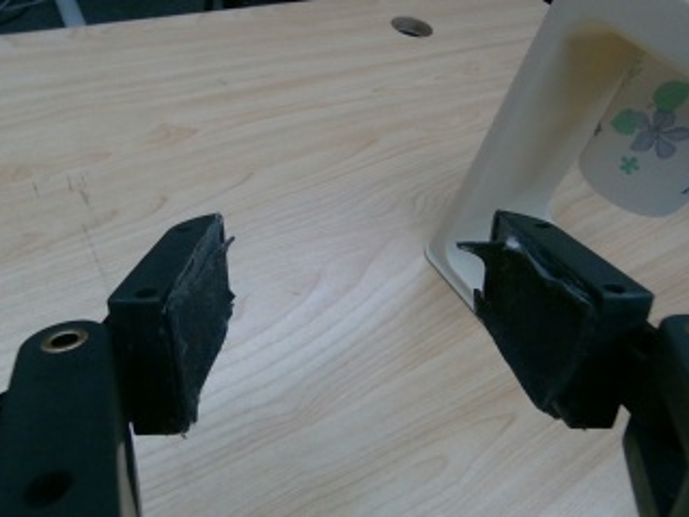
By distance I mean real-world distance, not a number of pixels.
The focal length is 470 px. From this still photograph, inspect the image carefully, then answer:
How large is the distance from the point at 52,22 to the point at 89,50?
5.026ft

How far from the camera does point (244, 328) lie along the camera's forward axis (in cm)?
26.3

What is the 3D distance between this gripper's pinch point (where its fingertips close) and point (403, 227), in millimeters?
232

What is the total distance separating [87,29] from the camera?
42.4cm

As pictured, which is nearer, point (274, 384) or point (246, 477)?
point (246, 477)

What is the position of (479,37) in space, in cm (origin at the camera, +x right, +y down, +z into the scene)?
(15.7, -25.8, 55.1)

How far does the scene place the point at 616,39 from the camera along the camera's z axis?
21.5cm

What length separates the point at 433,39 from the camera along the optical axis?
52.9cm

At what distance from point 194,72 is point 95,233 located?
197 mm

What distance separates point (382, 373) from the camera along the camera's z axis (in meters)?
0.261

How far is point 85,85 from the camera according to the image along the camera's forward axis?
0.372 meters

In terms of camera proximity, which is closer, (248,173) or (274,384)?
(274,384)

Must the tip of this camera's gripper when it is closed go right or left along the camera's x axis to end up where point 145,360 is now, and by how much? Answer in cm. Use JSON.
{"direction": "left", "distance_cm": 3.3}

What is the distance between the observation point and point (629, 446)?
7.5cm

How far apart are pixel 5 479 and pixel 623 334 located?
0.086m

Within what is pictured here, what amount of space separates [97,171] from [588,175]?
0.997 feet

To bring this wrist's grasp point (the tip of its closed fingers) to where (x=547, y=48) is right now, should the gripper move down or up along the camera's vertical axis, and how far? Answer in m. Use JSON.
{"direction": "up", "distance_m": 0.087}

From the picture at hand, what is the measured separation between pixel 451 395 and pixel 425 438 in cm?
3.0

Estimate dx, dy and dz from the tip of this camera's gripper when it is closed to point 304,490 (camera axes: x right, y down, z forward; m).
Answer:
(-0.019, 0.113, 0.109)

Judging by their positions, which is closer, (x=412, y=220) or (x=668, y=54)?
(x=668, y=54)

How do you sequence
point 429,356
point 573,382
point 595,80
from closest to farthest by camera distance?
point 573,382
point 595,80
point 429,356

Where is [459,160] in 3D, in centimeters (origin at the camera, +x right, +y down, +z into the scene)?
(9.6, -8.2, 39.6)

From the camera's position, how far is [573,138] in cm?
27.8

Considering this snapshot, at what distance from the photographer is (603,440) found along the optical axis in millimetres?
260

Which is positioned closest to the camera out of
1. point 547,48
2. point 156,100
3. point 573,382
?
point 573,382

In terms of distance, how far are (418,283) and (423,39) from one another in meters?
0.342

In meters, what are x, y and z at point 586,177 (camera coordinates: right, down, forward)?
(0.121, -0.040, 0.237)
